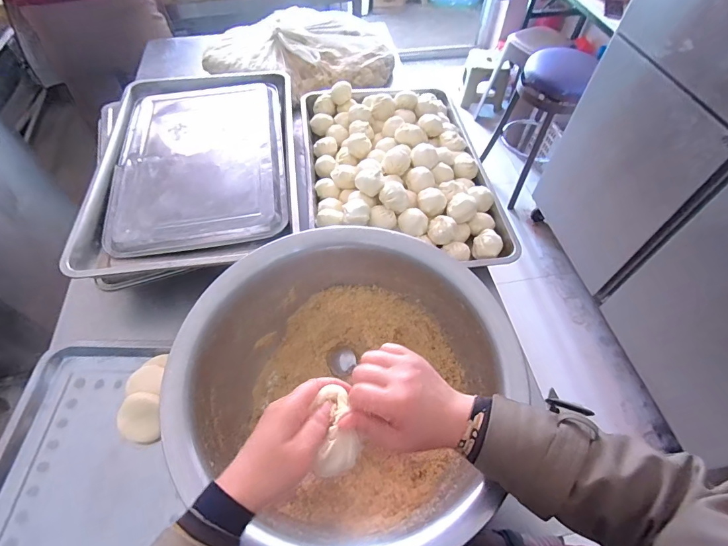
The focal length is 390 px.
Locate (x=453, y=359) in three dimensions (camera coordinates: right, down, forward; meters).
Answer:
(0.138, 0.134, 0.593)

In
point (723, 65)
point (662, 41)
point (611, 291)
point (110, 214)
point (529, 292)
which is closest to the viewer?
point (110, 214)

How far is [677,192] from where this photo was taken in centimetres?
110.4

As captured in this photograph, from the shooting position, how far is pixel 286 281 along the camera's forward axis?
1.988ft

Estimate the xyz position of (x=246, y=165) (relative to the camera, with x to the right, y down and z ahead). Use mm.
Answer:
(-243, -222, 795)

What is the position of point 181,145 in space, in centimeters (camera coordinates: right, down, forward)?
(-40.1, -28.2, 84.8)

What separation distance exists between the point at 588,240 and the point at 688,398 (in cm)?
61.9

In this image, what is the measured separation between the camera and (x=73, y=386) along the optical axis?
24.22 inches

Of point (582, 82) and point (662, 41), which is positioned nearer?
point (662, 41)

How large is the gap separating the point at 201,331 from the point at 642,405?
60.61 inches

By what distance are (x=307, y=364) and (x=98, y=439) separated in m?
0.330

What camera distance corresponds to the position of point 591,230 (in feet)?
4.856

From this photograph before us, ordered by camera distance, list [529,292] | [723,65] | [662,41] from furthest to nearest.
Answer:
[529,292], [662,41], [723,65]

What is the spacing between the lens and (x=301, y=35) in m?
1.093

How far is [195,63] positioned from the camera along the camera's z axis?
1.117 metres

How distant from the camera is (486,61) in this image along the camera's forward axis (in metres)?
2.265

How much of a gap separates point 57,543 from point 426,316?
595 mm

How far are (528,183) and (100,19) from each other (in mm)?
1929

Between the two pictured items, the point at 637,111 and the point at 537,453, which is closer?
the point at 537,453

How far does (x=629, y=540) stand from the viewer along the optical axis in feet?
1.050

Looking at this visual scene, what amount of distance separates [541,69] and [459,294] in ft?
5.082

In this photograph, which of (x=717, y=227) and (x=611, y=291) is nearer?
(x=717, y=227)

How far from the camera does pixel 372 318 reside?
621 millimetres
